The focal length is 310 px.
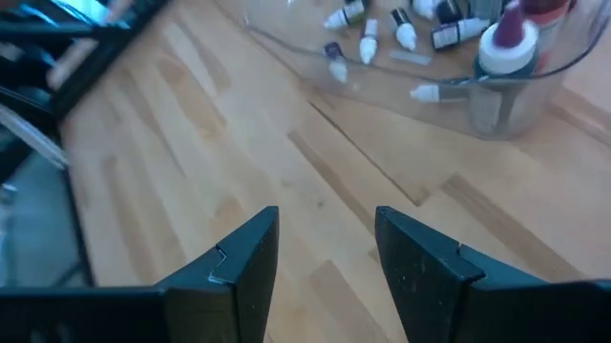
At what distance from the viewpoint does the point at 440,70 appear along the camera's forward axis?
0.293m

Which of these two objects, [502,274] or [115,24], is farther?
[115,24]

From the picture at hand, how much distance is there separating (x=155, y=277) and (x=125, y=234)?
0.087 meters

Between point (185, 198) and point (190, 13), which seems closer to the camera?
point (185, 198)

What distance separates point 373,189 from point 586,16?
0.223 meters

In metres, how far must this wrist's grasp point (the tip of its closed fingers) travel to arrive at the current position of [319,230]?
0.190

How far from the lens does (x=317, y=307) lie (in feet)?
0.894

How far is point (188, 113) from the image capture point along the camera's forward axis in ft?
1.428

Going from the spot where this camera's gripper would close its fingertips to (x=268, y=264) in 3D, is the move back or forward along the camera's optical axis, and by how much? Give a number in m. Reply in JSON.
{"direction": "back", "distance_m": 0.021}

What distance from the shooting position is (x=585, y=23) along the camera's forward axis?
9.92 inches

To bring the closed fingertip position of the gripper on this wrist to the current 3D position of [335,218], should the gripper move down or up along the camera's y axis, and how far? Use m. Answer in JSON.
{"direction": "down", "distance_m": 0.027}

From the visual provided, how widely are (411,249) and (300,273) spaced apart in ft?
0.744

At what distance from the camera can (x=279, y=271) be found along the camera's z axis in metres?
0.299

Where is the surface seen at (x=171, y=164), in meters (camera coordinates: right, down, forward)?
(-0.177, -0.008, 0.417)

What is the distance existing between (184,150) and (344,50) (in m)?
0.239

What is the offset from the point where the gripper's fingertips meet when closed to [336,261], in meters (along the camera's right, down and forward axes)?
(0.019, 0.063, 0.169)

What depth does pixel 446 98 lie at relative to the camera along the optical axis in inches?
11.05

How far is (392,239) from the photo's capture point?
90 millimetres

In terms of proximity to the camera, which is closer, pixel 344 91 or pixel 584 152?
pixel 584 152

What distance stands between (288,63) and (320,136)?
116mm

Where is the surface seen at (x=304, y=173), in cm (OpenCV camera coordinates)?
(0.0, 0.3, 32.2)

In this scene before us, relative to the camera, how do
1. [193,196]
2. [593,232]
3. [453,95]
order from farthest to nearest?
[193,196]
[453,95]
[593,232]

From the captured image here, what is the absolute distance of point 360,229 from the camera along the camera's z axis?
0.914 feet

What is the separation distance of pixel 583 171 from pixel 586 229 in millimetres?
42

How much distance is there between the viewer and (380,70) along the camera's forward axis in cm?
32.3

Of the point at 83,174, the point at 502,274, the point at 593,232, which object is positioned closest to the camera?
the point at 502,274

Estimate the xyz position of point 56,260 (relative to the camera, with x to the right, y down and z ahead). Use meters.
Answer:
(-0.367, 0.134, 0.458)
